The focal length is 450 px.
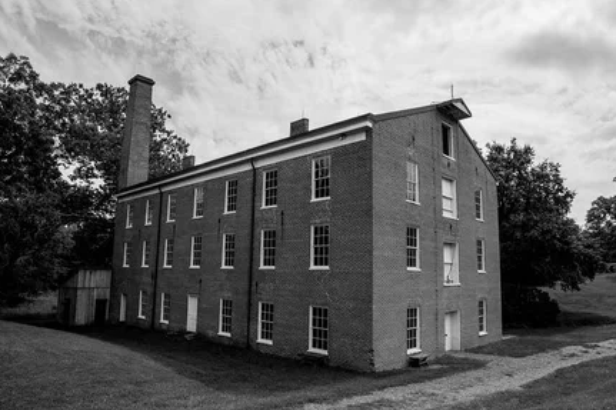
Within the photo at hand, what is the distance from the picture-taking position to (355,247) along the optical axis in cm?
1779

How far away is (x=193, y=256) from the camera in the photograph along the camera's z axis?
2718 centimetres

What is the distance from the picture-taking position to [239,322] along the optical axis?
74.6ft

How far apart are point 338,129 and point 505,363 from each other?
12248 millimetres

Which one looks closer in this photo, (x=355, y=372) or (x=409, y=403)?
(x=409, y=403)

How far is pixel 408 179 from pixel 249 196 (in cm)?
827

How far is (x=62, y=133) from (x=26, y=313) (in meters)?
18.0

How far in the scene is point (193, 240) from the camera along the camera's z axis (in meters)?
27.4

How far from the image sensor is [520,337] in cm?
2717

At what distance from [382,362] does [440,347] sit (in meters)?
4.89

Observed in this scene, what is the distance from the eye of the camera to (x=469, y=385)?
15.3 metres

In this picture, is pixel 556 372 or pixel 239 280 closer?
pixel 556 372

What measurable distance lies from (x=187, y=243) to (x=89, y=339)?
7.35 m

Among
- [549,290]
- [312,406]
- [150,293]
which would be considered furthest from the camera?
[549,290]

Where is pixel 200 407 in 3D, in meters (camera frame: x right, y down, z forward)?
(-2.83, 5.37, 11.96)

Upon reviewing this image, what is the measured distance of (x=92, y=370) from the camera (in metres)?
15.9

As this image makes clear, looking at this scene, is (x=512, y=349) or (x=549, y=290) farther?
(x=549, y=290)

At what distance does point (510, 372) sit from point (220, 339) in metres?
14.0

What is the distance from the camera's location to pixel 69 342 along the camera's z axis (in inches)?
868

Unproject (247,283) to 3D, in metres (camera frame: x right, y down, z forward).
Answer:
(-2.97, 3.92, 22.52)

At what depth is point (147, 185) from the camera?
32.5 meters

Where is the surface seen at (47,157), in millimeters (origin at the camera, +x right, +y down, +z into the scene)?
(-17144, -3106, 30127)

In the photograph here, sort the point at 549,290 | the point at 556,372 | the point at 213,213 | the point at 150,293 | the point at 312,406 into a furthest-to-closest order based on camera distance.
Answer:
the point at 549,290
the point at 150,293
the point at 213,213
the point at 556,372
the point at 312,406
